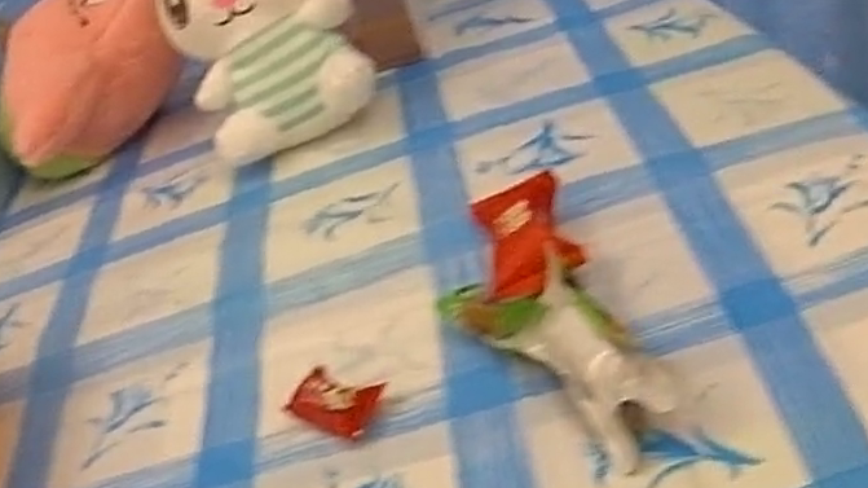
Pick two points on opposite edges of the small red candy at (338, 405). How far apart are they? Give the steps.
Real size ≈ 4.0 cm
Endpoints: (292, 393), (378, 416)
Size in the image = √((378 - 292)² + (416 - 393)²) = 89 px
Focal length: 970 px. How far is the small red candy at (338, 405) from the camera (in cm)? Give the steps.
Depth = focal length × real size / size in the image = 970 × 4.0 / 89 = 43.6 cm
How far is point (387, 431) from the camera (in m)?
0.407
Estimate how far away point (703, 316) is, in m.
0.402
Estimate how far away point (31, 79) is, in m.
0.656
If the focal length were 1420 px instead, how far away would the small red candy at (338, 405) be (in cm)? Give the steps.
Depth = focal length × real size / size in the image = 1420 × 4.0 / 89 = 63.8 cm
